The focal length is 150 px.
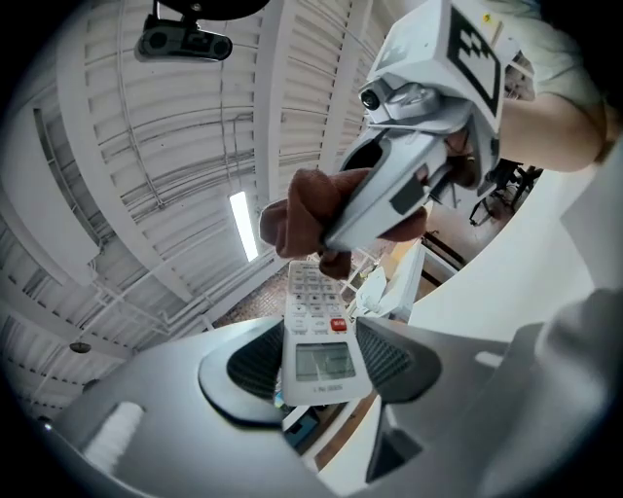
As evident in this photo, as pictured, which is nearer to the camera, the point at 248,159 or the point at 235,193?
the point at 235,193

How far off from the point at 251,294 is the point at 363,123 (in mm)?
5137

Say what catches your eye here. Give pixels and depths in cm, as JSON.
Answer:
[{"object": "remote", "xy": [318, 340], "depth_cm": 8.6}, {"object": "cloth", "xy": [301, 218], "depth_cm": 10.2}]

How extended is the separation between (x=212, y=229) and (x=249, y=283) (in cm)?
133.5

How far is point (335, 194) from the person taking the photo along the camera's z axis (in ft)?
0.328

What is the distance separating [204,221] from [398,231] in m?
2.378

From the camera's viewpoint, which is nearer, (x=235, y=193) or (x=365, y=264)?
(x=235, y=193)

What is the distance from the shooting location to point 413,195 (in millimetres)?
76

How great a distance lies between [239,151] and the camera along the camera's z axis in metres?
1.673

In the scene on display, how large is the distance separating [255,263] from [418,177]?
115.08 inches

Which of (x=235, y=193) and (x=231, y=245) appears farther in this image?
(x=231, y=245)

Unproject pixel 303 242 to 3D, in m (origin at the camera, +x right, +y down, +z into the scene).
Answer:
(-0.009, -0.003, 0.112)

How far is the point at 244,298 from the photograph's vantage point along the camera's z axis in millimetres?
2619

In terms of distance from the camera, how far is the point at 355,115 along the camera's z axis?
2918 millimetres

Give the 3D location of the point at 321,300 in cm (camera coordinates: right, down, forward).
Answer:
(0.5, 4.2, 11.0)

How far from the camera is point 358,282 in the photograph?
9.732ft

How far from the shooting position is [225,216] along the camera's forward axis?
2.046 metres

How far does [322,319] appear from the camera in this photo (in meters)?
0.098
